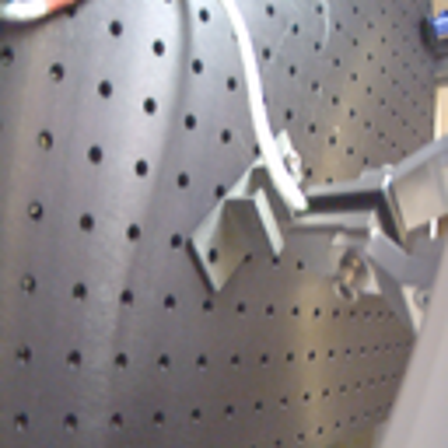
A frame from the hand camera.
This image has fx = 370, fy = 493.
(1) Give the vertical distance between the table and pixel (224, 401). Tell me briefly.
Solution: Measured up from the table, pixel (224, 401) is at 0.0 centimeters.
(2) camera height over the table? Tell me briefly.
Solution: The lens's height over the table is 17.2 centimeters.
